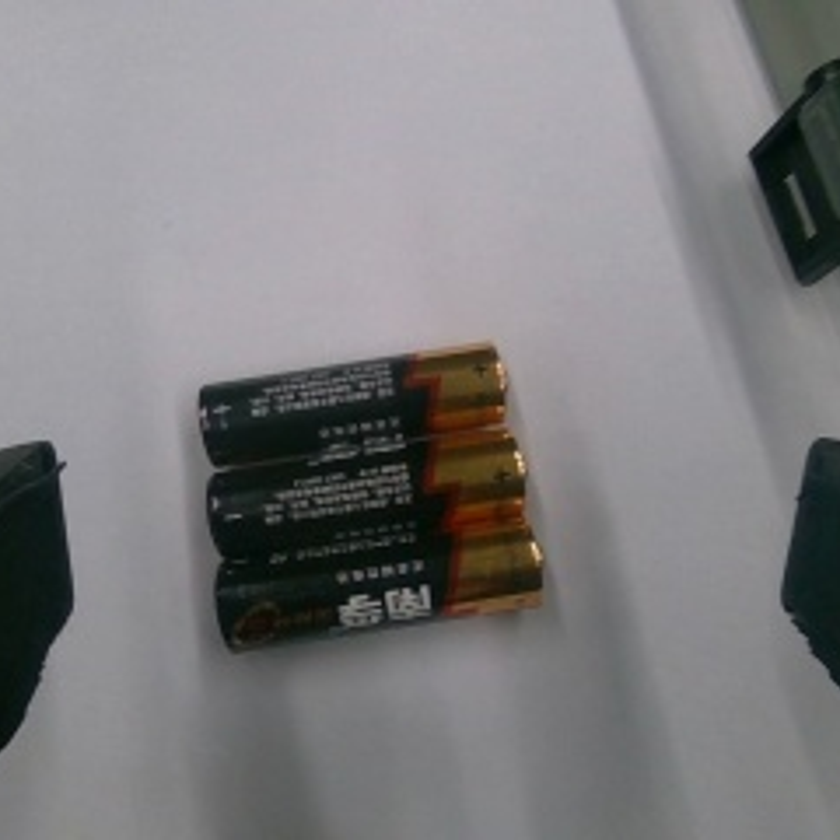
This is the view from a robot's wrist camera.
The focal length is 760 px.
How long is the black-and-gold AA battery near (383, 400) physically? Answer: About 4.9 centimetres.
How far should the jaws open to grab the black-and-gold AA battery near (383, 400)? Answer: About 1.2 centimetres across.
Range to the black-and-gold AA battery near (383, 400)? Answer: Its depth is about 11.9 centimetres.
